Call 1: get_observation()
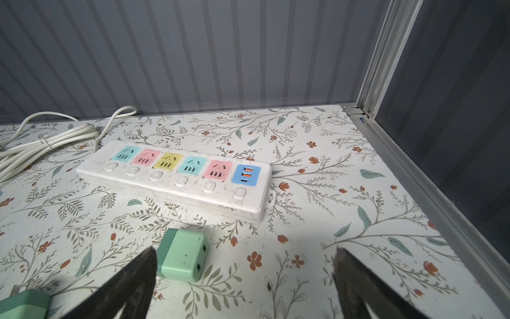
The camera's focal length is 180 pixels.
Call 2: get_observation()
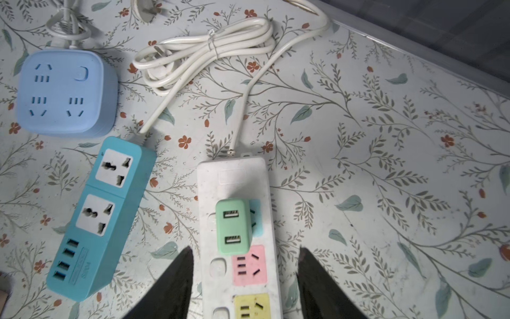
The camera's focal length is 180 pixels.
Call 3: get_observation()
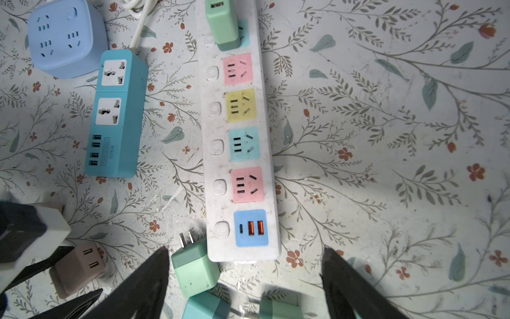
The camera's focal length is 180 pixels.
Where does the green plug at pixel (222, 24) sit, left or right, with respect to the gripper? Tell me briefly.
I'm going with left.
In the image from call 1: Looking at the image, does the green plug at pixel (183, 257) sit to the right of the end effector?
no
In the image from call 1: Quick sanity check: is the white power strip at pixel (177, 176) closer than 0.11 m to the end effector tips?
no
